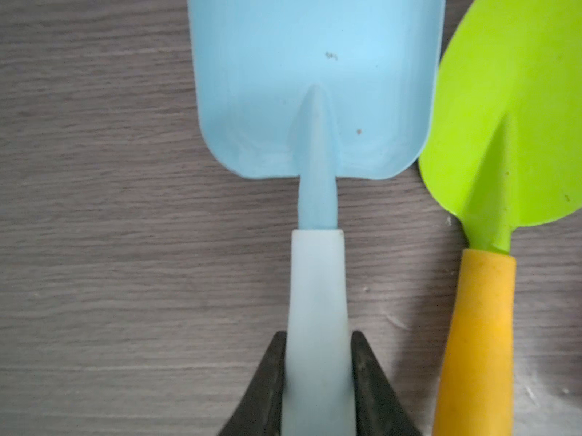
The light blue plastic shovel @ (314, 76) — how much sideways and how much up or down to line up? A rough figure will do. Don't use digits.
left: zero millimetres and up: eighty-nine millimetres
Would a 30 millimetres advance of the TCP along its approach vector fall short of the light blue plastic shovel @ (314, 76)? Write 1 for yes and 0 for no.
1
